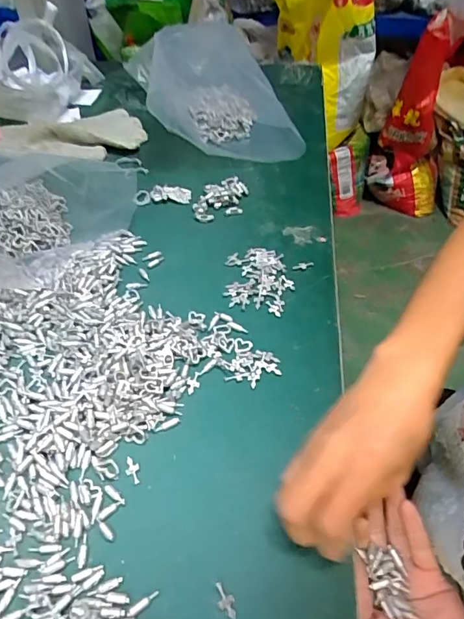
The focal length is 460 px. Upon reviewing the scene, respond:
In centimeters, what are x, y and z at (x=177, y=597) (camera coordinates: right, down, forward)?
(-3.2, 16.9, 26.0)

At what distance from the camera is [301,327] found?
0.407 meters

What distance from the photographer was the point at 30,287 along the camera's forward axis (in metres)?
0.432

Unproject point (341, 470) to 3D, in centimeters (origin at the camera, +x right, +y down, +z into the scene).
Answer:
(6.2, 9.1, 25.5)

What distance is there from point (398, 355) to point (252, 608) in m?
0.182

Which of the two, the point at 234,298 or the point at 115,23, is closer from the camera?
the point at 234,298

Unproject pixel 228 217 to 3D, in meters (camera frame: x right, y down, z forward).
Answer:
(-0.004, -0.101, 0.524)

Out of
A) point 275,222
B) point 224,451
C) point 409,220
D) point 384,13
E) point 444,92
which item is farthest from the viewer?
point 409,220

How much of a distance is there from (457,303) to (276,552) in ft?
0.700

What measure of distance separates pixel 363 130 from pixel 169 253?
1494 millimetres

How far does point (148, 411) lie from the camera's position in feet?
1.124

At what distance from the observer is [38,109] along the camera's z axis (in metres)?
0.732

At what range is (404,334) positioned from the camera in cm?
32.1

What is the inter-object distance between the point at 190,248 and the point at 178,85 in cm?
39.1

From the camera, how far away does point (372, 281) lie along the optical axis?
158.3cm

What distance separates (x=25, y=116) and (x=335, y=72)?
1083 millimetres

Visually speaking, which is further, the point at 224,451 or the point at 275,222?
the point at 275,222

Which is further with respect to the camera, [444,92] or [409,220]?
[409,220]

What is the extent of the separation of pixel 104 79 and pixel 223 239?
48.4 centimetres

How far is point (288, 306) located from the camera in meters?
0.423

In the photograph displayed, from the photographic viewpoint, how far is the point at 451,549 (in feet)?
0.868

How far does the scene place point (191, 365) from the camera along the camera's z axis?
0.375m

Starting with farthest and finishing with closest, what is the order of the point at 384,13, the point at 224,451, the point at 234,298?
the point at 384,13 > the point at 234,298 > the point at 224,451
